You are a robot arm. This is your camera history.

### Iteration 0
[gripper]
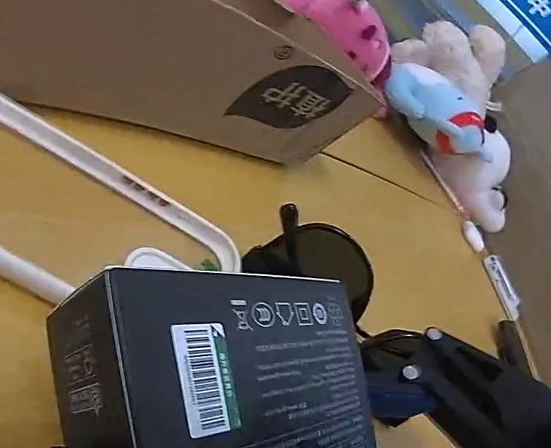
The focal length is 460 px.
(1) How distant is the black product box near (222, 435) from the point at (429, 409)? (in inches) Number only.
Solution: 4.1

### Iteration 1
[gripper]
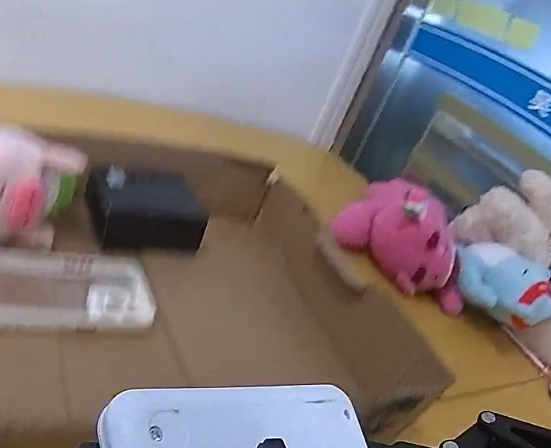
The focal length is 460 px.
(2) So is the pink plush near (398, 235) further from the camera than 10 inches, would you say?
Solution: yes
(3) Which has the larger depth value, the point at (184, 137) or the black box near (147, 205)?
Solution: point at (184, 137)
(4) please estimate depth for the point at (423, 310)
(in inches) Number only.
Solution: 24.1
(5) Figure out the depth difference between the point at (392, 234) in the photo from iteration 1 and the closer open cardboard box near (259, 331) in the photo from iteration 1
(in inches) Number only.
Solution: 8.7
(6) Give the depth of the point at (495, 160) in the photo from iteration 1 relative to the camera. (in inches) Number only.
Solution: 35.7
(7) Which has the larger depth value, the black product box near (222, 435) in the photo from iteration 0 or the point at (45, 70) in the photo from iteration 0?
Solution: point at (45, 70) in the photo from iteration 0
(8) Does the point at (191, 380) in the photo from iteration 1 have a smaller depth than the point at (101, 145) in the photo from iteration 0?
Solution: no
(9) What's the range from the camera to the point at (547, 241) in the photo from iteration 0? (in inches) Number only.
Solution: 27.9
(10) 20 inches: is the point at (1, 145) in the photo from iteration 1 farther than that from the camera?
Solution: no
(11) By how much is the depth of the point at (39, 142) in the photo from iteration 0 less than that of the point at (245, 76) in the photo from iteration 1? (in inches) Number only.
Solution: 32.7
